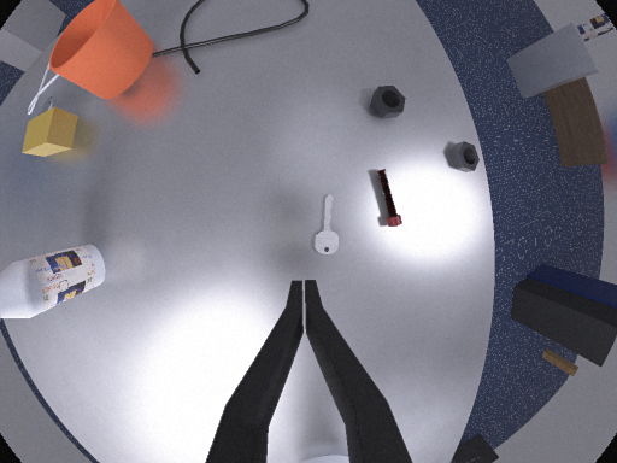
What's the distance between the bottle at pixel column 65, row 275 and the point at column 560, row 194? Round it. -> It's about 262 cm.
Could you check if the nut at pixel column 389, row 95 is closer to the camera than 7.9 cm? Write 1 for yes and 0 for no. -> 0
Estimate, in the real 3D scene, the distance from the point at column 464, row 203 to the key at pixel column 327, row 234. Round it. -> That's roughly 14 cm.
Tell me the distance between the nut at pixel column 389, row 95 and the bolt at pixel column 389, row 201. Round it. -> Close to 9 cm.
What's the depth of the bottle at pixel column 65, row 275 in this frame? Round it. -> It's 11 cm away.
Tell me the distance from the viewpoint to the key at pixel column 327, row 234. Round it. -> 18 cm.
